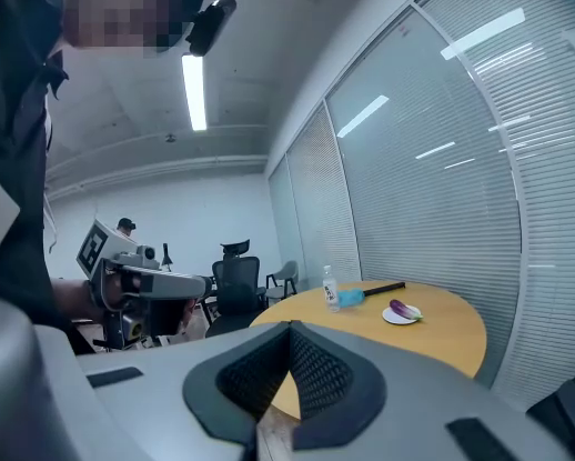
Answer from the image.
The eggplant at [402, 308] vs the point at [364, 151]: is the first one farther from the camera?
no
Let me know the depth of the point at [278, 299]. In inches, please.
Roughly 77.3 inches.
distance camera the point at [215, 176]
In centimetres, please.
Depth: 330.9 centimetres.
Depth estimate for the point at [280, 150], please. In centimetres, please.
Roughly 258.8 centimetres.
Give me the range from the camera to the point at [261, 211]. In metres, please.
Looks like 3.455 metres.
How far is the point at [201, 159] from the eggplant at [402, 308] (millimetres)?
Close to 3413 millimetres.
